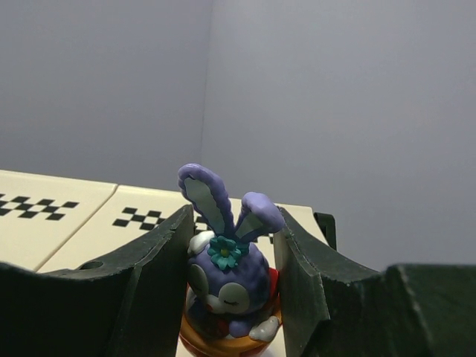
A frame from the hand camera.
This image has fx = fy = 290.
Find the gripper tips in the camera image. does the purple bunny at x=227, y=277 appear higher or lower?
lower
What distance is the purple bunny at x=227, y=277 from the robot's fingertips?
4 cm
